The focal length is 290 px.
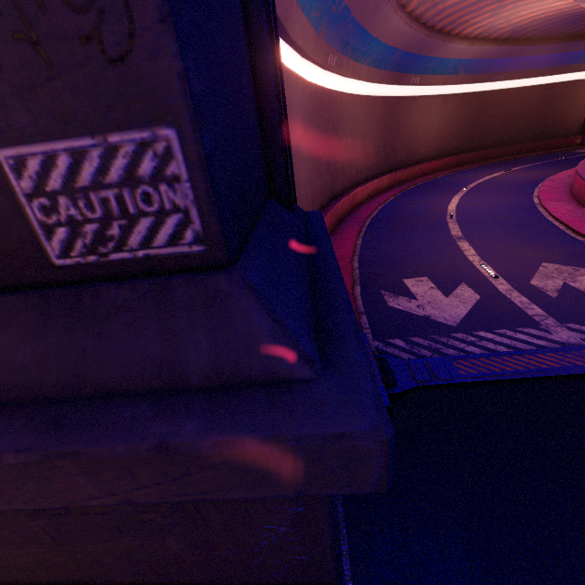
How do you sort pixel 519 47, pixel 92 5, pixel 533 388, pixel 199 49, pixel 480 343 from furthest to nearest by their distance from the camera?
pixel 519 47 → pixel 480 343 → pixel 533 388 → pixel 199 49 → pixel 92 5

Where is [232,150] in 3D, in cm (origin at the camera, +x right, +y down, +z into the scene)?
(-38, -91, 188)

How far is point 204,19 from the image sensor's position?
5.00 feet

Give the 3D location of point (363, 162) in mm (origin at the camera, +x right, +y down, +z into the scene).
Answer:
(5911, -10868, 24406)

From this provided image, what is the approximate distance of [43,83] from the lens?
4.21 feet

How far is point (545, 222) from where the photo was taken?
15.1 m

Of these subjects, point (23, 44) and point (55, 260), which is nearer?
point (23, 44)

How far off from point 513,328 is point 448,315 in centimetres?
161

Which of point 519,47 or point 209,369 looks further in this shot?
point 519,47

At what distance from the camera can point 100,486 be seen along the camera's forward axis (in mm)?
1449

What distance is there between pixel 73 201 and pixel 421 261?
42.8 feet

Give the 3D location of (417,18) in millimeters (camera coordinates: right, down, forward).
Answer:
(8471, -18587, 19859)

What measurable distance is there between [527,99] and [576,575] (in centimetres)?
4950

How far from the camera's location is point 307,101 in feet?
46.3

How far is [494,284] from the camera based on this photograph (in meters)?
10.2

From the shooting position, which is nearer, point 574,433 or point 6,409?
point 6,409

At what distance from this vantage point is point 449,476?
489 cm

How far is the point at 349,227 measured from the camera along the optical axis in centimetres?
1816

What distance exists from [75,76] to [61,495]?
2002 mm

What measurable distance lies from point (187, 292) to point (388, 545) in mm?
4837

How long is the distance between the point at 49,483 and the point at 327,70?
20729mm

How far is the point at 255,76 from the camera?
11.0 feet

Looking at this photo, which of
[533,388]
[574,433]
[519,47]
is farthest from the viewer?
[519,47]
